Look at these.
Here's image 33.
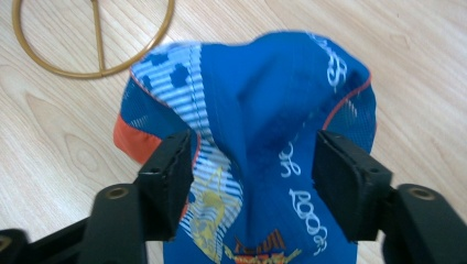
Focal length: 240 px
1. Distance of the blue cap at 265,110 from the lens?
0.108 m
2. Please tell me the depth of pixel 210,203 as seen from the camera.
0.143 m
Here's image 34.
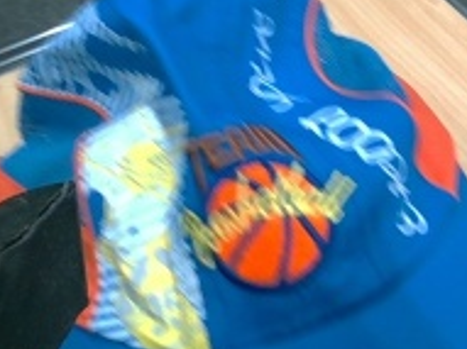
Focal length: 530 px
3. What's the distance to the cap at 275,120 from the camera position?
0.153 m
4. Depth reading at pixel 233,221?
0.134 m
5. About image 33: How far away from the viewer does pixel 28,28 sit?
0.234 m
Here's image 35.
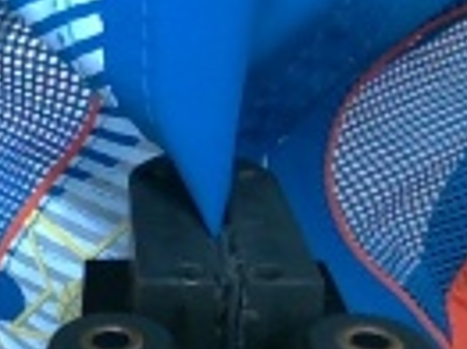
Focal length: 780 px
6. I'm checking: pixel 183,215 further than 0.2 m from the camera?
no
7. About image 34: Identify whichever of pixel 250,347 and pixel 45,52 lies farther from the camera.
pixel 45,52
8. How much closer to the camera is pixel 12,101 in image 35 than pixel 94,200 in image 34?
0.045 m
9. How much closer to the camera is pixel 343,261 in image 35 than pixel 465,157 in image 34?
0.313 m
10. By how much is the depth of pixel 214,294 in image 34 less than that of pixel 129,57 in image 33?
0.085 m
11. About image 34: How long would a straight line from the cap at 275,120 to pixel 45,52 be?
0.093 m
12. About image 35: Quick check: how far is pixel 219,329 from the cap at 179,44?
0.036 m
